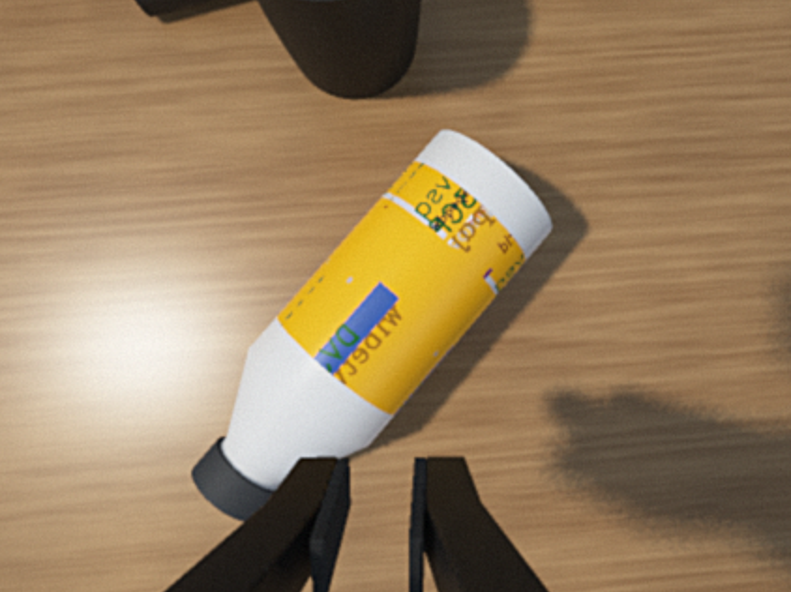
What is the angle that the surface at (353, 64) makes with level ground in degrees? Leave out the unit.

87

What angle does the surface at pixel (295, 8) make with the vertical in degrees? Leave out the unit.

0

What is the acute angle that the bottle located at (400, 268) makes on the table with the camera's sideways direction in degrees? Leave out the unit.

49

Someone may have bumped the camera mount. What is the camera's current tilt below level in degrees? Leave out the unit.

85

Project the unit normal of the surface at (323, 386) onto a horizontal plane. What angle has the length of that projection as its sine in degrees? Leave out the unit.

7

